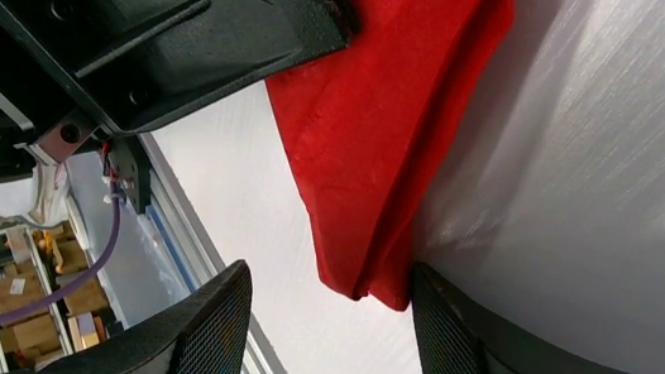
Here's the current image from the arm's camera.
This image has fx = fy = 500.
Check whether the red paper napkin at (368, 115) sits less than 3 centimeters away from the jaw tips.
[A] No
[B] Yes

[A] No

